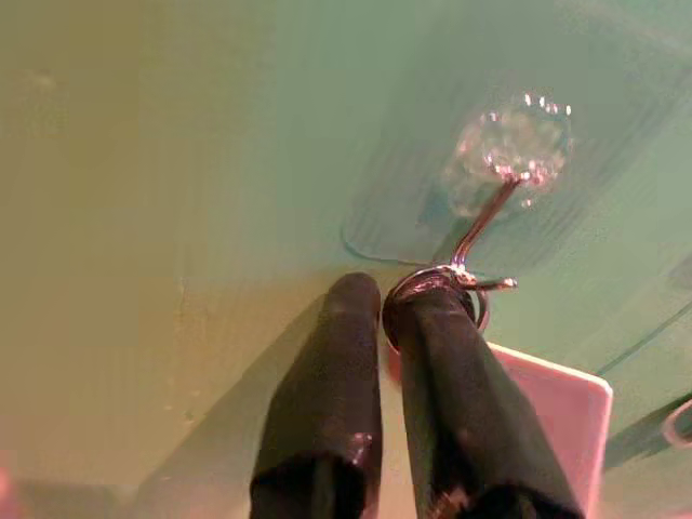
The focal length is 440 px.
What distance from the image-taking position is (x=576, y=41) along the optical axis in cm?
7.7

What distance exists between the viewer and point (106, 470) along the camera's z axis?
134 millimetres

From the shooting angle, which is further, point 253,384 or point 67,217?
point 253,384

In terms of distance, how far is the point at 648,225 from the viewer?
0.359ft

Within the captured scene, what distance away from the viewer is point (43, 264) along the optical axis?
3.41 inches

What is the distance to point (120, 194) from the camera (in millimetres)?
80

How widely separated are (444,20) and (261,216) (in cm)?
4.8

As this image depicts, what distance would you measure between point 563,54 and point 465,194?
0.100ft

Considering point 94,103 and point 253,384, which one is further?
point 253,384

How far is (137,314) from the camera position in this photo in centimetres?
9.9

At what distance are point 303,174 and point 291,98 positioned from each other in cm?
1.5

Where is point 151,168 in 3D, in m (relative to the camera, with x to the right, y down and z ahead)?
(-0.036, -0.016, 0.078)

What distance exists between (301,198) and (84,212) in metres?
0.040

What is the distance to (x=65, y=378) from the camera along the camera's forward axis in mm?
108

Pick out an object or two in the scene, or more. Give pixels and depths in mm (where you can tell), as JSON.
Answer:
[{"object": "hook", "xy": [483, 221], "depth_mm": 98}, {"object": "key ring", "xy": [409, 285]}, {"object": "white tag", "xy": [553, 416]}]

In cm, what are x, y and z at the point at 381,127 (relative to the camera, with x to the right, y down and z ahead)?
(0.6, -2.4, 8.1)

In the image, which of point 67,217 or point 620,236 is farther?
point 620,236

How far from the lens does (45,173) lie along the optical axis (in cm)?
7.6
